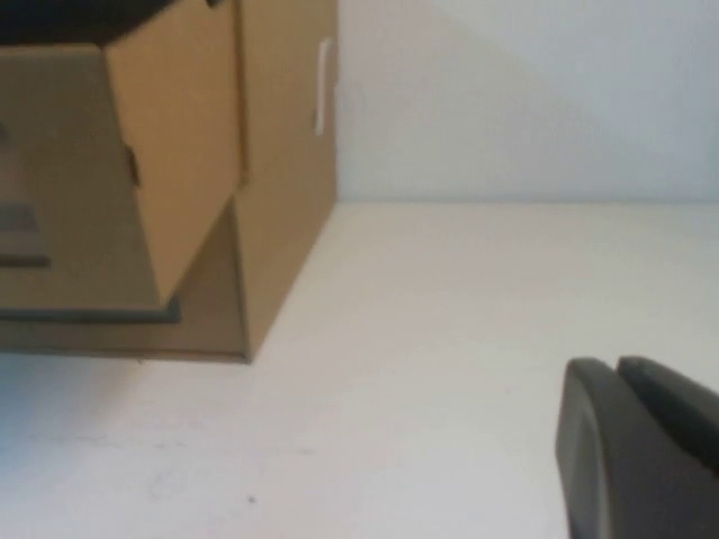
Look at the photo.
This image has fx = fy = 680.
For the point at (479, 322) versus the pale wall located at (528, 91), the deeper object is the pale wall located at (528, 91).
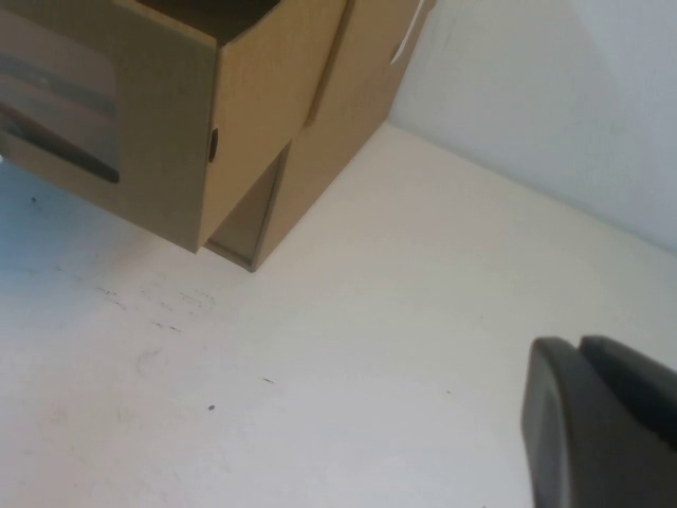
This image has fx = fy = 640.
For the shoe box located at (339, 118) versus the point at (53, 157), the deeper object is the shoe box located at (339, 118).
